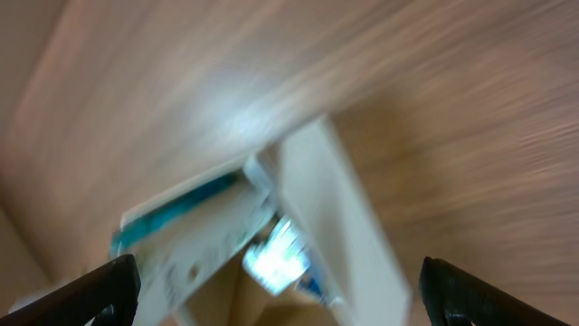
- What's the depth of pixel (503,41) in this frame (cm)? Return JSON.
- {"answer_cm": 18.1}
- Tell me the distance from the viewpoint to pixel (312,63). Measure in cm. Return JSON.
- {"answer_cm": 24.1}
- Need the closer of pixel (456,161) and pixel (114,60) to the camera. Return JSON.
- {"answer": "pixel (456,161)"}
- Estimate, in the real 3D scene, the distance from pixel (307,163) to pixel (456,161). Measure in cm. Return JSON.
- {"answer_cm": 11.2}
